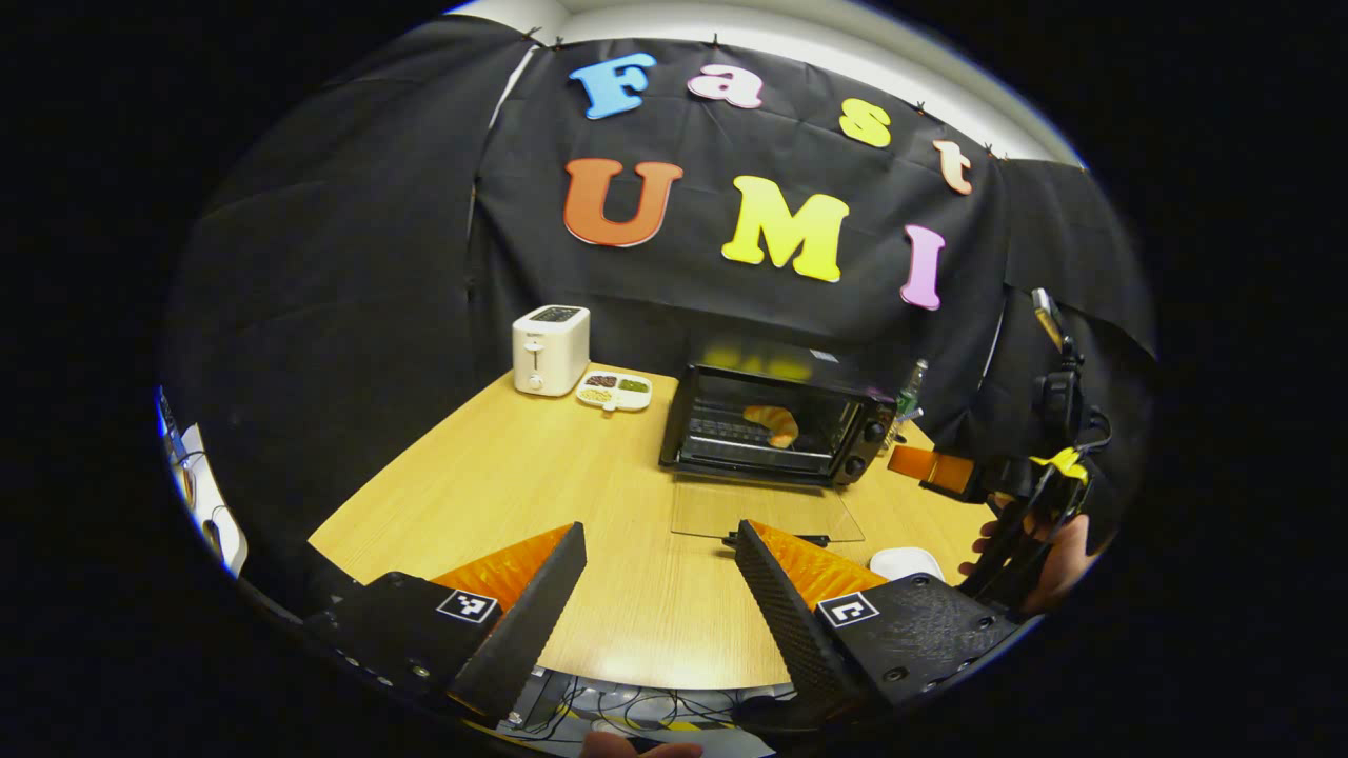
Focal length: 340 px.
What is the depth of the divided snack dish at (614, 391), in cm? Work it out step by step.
Real span ≈ 14.4 cm
Edge pixels: (576, 389), (651, 394)
Apparent span = √((651 - 576)² + (394 - 389)²) = 75 px
Distance = focal length · real span / apparent span = 340 · 14.4 / 75 = 65.3 cm
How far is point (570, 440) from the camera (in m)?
0.49
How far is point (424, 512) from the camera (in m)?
0.29
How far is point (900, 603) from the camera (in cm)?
5.7
